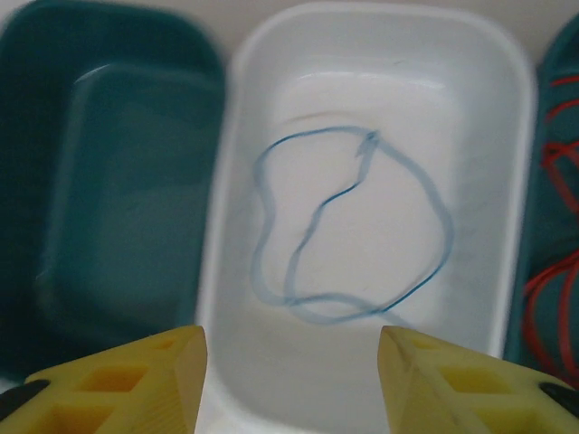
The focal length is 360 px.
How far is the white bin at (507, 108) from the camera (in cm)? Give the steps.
Actual size ≈ 16.6 cm
Edge pixels: (211, 208), (518, 244)
Size in pixels = √((518 − 211)² + (244 − 208)²) = 309 px
Depth = focal length × actual size / size in pixels = 360 × 16.6 / 309 = 19.3 cm
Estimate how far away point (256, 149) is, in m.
0.253
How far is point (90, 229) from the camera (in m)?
0.281
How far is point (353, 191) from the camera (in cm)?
25.4
